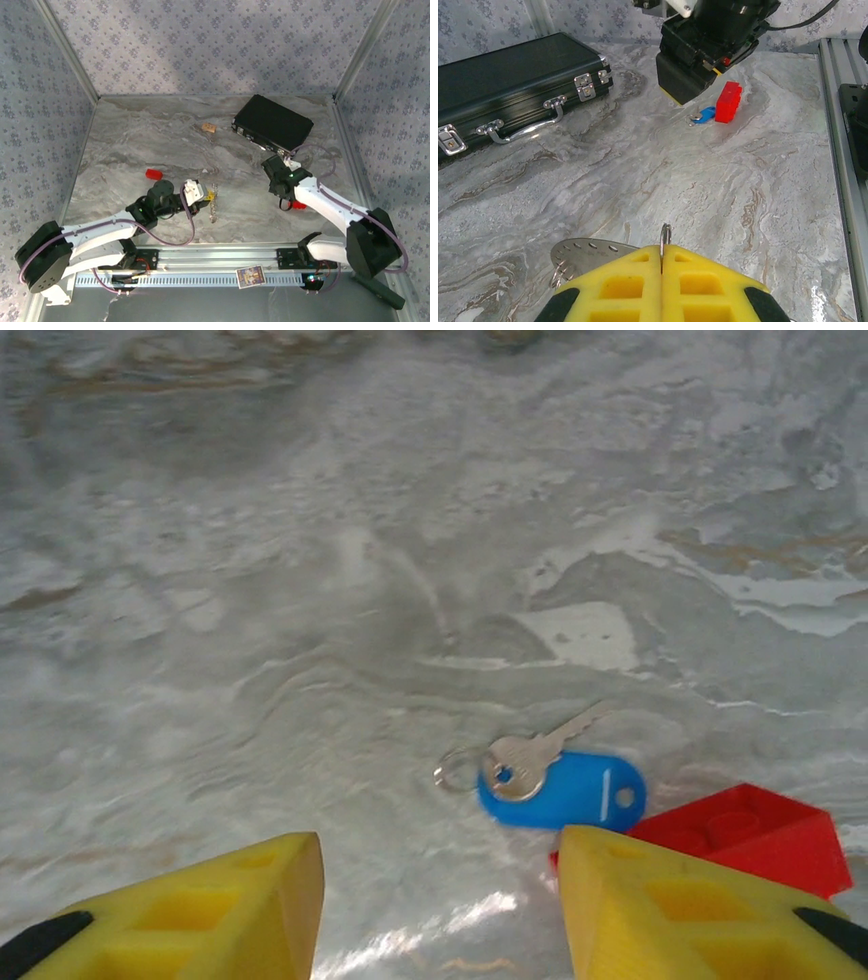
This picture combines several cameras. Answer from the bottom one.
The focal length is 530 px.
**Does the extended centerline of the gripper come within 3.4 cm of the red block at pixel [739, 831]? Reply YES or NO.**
NO.

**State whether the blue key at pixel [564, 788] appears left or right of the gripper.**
Right.

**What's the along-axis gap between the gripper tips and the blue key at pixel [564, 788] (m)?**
0.05 m.

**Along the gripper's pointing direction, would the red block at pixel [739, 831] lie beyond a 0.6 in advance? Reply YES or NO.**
YES.

